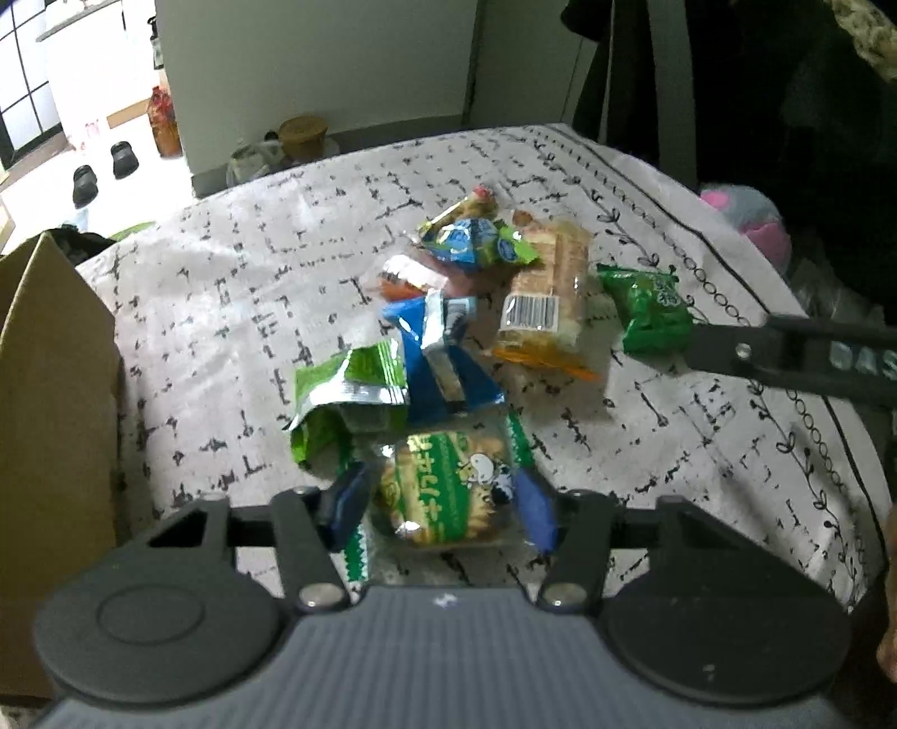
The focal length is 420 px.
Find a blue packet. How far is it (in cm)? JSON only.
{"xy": [447, 383], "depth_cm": 17.7}
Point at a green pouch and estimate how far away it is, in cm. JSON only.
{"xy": [655, 317], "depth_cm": 20.4}
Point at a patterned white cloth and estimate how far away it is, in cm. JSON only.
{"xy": [244, 289], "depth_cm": 22.5}
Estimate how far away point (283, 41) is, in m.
0.780
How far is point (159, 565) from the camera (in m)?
0.057
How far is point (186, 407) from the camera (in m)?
0.184
